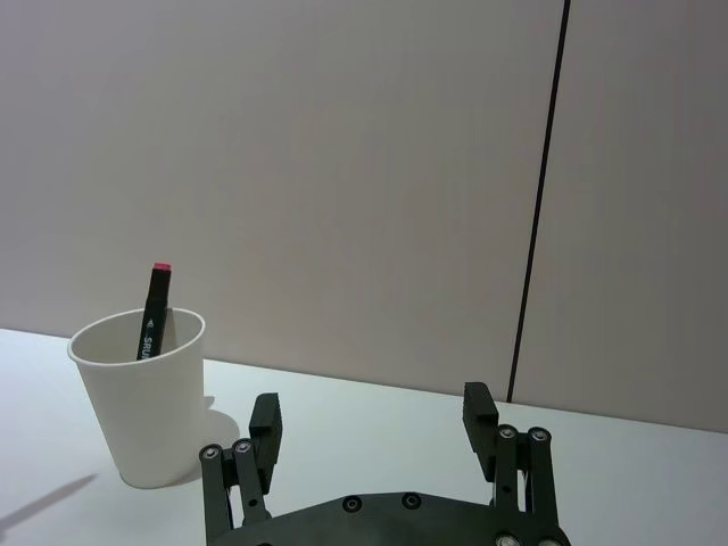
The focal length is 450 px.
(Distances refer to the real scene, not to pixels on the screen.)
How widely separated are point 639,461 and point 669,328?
0.111 meters

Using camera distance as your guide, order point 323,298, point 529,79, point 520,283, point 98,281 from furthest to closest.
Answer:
1. point 98,281
2. point 323,298
3. point 520,283
4. point 529,79

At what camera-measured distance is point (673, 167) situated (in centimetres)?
32.6

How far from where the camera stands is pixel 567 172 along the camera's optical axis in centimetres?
34.4

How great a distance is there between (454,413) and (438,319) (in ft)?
0.291

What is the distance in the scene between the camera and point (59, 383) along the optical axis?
45.5 centimetres

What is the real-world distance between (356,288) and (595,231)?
0.209 metres

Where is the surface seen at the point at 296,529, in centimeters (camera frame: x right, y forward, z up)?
(-1.4, 9.5, -5.5)

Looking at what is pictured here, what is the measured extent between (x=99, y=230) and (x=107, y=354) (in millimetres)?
198

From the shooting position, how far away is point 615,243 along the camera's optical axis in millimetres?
355

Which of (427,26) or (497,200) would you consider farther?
(497,200)

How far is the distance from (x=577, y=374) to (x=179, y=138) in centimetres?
42.4

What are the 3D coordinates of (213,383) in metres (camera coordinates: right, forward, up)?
(-0.151, 0.456, -0.113)

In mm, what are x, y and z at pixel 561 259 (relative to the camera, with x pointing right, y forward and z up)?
(166, 370, 11)

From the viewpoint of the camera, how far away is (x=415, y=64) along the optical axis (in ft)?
1.125

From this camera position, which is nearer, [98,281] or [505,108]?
[505,108]

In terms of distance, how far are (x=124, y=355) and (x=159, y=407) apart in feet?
0.217

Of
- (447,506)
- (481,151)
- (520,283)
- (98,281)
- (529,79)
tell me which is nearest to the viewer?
(447,506)

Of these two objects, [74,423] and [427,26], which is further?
[74,423]

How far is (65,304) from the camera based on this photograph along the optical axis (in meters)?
0.520

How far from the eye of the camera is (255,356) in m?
0.484

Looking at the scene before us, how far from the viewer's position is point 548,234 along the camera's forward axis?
1.197 ft

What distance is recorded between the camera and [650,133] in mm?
322
